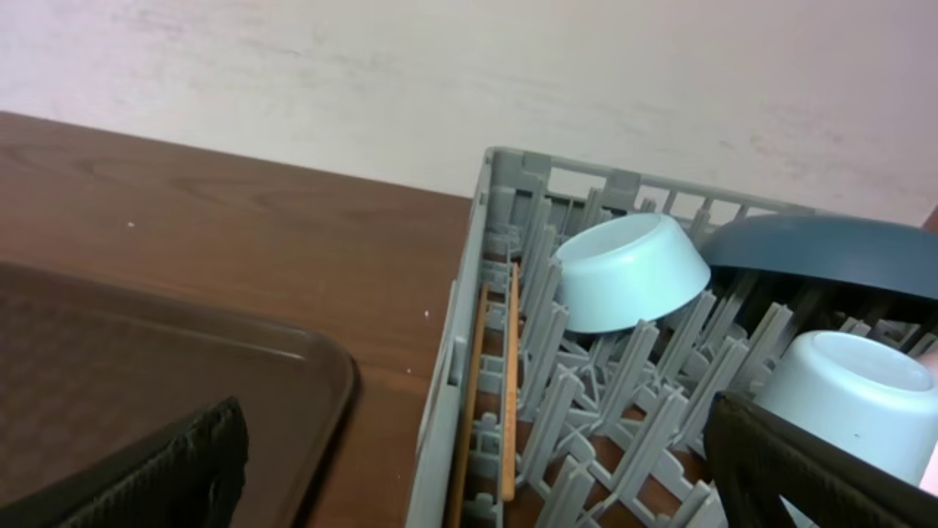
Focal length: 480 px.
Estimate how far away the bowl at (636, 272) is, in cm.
32.8
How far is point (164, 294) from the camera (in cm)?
36.5
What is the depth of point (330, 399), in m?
0.301
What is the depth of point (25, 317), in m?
0.314
